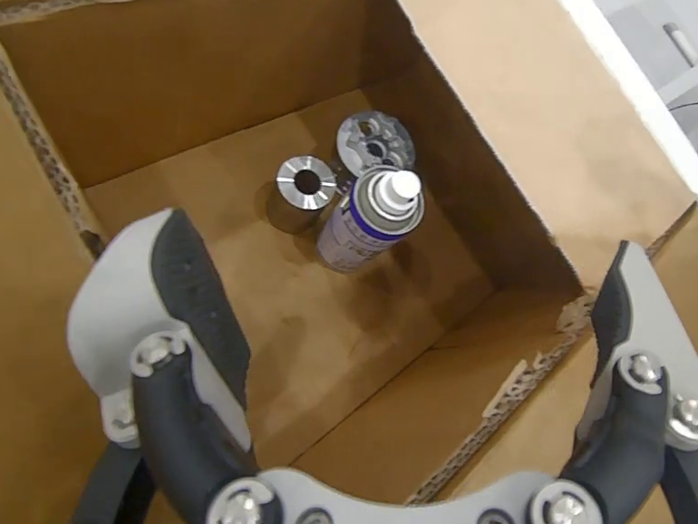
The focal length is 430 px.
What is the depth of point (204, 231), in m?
0.300
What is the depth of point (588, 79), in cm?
27.9
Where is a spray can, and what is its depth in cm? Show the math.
Pixel: (381, 209)
Edge pixels: (346, 194), (395, 243)
Apparent size = sqrt((395 - 346)**2 + (243 - 194)**2) = 69 px
Actual size ~ 4.0 cm
Depth = focal length * actual size / apparent size = 430 * 4.0 / 69 = 24.9 cm
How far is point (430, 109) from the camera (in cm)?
35.8
